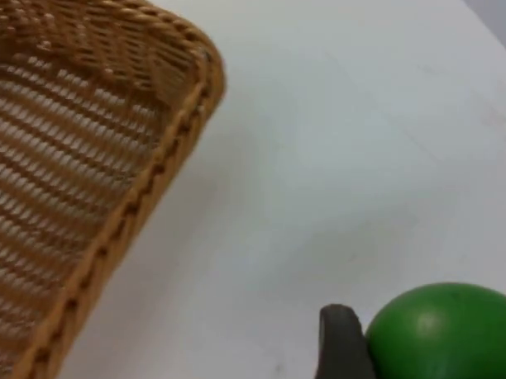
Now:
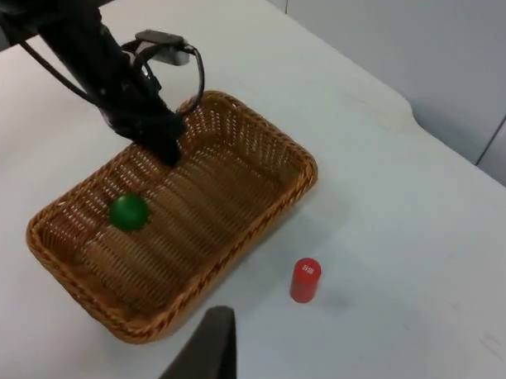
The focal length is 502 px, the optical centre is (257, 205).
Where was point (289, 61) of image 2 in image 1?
[426, 12]
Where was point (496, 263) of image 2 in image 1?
out of view
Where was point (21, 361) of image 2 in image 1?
out of view
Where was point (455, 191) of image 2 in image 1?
out of view
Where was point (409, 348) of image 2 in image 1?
out of view
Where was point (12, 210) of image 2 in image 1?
out of view
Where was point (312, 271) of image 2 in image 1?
out of view
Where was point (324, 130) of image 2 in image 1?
[454, 145]
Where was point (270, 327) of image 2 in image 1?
out of view
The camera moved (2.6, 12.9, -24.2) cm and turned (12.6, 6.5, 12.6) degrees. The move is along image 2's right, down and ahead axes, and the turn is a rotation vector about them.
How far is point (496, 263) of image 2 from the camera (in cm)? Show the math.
In image 1: out of view, so can't triangulate
Estimated depth ≈ 62.4 cm
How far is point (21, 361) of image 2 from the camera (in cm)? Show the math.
In image 1: out of view, so can't triangulate
Estimated depth ≈ 53.7 cm
